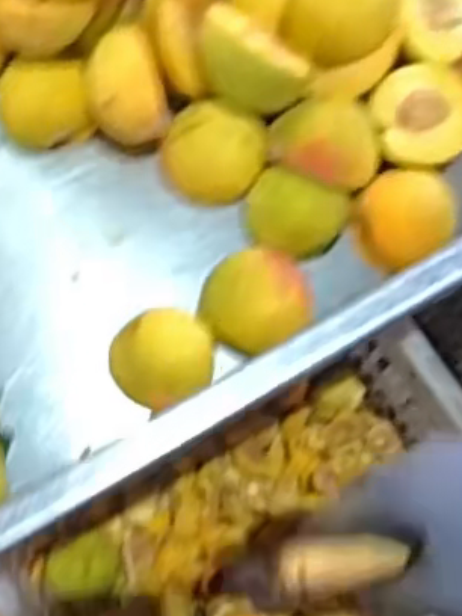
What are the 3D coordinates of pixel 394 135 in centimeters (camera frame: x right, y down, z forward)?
(9.2, -9.6, 52.1)

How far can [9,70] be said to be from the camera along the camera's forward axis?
52.3cm

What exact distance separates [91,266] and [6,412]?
0.337 feet

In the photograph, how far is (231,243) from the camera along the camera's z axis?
525 mm

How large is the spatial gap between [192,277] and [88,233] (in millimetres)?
68

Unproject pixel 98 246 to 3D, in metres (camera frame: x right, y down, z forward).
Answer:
(-0.080, -0.036, 0.521)

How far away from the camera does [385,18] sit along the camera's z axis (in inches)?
20.49

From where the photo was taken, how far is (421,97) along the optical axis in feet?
1.728

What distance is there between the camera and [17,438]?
18.64 inches

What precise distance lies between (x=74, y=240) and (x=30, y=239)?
2.7 centimetres

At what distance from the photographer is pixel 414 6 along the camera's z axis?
0.547 meters

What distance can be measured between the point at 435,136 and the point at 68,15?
0.216 meters

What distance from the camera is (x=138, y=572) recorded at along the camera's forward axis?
0.653 metres

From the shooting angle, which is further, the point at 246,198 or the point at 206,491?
the point at 206,491

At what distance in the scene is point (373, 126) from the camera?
522 mm

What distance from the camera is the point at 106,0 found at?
506 millimetres

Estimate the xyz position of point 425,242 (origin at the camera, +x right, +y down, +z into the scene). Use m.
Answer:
(0.108, -0.035, 0.505)

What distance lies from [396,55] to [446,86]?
1.34 inches

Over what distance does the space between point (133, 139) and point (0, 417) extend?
7.01 inches

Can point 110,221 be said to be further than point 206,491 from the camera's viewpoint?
No
